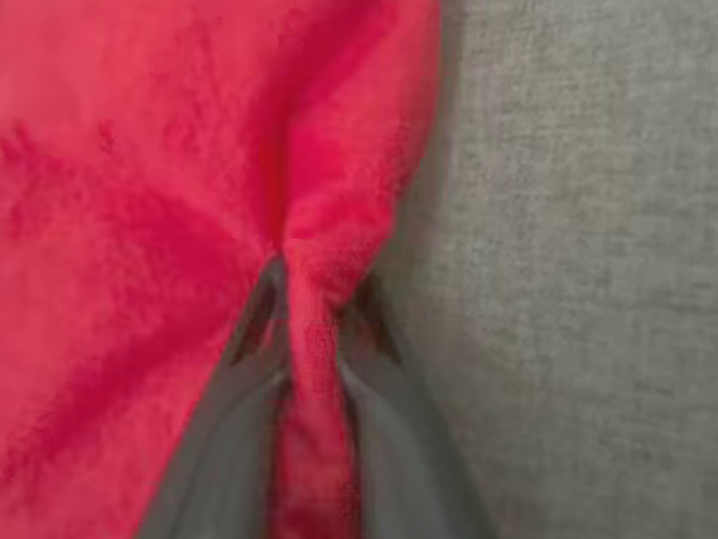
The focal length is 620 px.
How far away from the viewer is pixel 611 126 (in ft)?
0.291

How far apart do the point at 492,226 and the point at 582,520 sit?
0.145 feet

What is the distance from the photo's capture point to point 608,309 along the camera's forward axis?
0.282 feet

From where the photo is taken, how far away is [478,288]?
99mm

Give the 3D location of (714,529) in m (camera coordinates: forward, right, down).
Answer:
(0.075, 0.043, 0.031)

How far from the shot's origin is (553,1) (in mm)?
97

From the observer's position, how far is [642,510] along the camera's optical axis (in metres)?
0.080

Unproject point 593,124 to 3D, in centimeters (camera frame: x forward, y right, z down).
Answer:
(9.0, 3.4, -2.1)

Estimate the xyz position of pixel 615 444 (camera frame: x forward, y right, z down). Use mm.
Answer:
(83, 34, 23)

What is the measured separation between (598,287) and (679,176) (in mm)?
18

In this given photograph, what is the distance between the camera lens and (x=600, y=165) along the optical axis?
0.292 feet

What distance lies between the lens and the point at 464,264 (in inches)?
3.97

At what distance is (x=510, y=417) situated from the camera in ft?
0.305

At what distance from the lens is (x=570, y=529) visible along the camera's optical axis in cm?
8.6

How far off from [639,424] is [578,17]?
60mm

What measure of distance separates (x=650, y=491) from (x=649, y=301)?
2.4 centimetres
